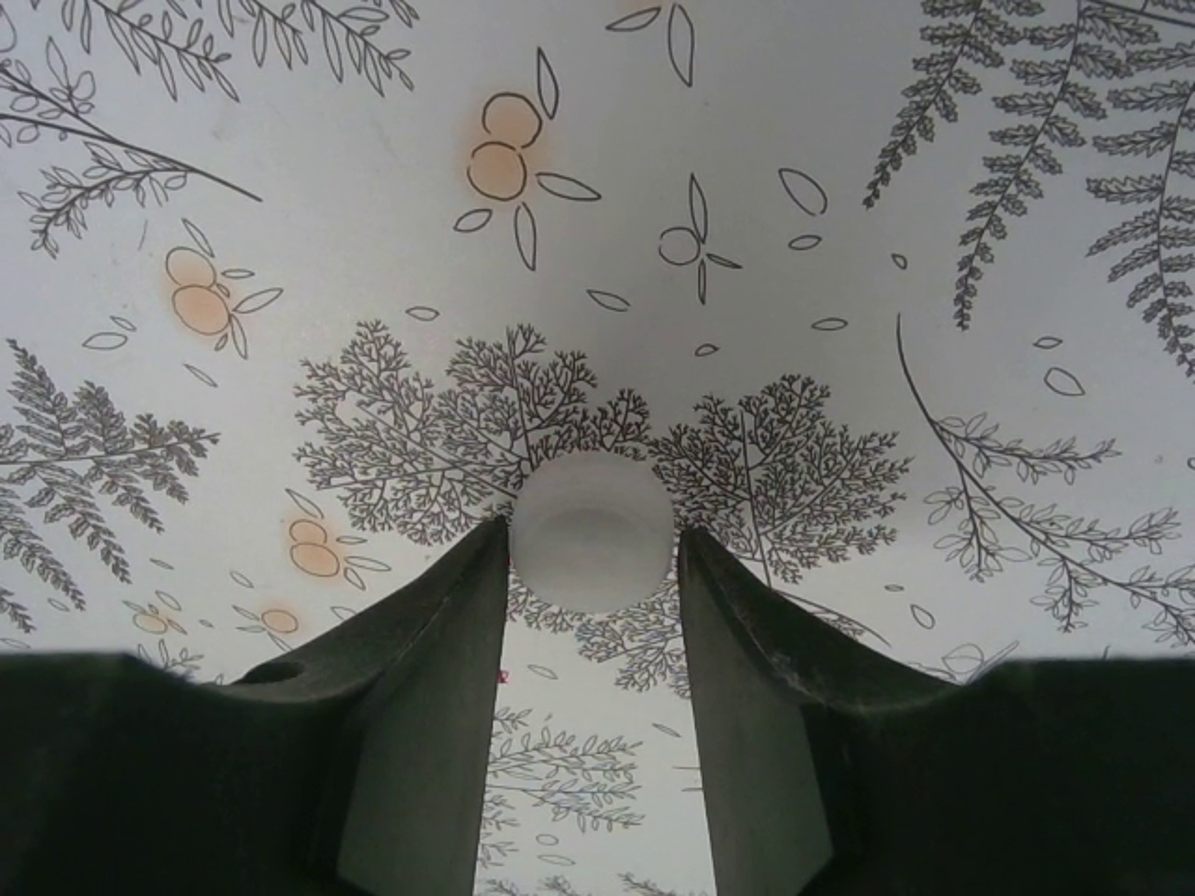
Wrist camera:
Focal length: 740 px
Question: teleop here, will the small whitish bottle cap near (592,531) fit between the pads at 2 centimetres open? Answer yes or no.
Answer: No

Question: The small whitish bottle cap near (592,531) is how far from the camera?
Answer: 14.1 centimetres

